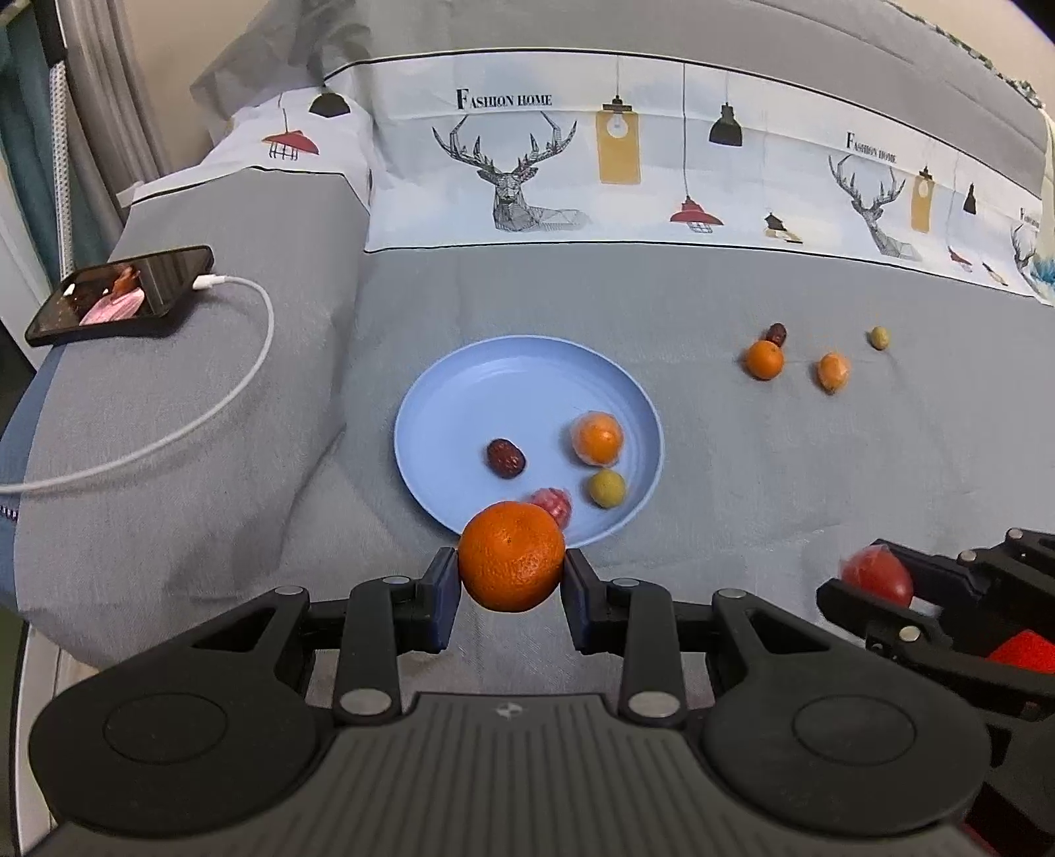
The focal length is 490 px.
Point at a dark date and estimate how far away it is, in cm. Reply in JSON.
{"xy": [505, 457], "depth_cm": 34.4}
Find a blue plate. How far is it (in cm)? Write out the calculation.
Position in the image: (462, 380)
Edges: (394, 420), (664, 456)
Size in pixels = √((664 − 394)² + (456 − 420)²) = 272 px
Actual size ≈ 19.9 cm
Depth = focal length × actual size ÷ size in pixels = 490 × 19.9 ÷ 272 = 35.8 cm
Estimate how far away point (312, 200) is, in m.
0.375
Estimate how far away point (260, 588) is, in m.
0.223
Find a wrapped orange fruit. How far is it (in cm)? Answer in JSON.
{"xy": [833, 371], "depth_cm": 40.2}
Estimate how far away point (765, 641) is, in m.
0.081
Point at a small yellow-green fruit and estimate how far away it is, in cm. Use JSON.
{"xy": [879, 338], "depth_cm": 44.7}
